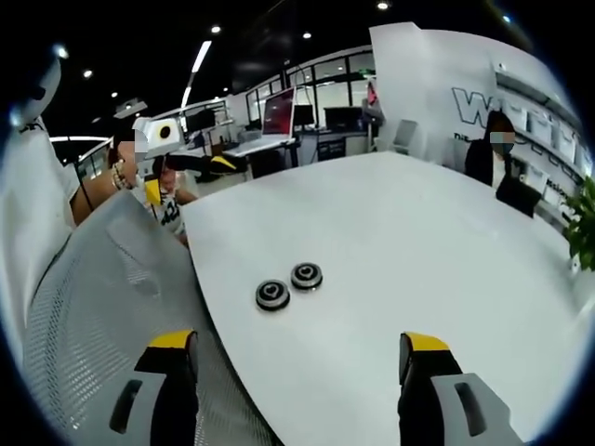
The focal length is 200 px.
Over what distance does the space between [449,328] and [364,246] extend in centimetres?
18.8

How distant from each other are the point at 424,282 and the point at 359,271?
0.099 m

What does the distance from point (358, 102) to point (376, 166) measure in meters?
2.728

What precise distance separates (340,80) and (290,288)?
361.4 cm

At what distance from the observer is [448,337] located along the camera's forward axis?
159 mm

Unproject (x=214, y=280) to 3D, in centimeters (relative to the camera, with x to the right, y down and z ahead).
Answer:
(-13.2, 6.8, 27.9)

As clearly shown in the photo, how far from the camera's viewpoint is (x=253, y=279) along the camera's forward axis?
27.7 centimetres

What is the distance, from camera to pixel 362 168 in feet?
2.206

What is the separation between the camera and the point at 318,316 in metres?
0.218

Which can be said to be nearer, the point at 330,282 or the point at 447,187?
the point at 330,282

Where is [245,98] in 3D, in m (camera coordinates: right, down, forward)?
(-1.250, -3.207, 3.600)

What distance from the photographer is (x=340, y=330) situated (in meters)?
0.199

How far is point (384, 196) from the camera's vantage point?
0.462 metres

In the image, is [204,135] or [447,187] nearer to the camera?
[447,187]

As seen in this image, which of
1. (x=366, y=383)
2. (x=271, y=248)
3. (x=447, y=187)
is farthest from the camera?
(x=447, y=187)

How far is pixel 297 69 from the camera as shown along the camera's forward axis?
112.59 inches

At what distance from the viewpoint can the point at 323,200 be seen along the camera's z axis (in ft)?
1.539
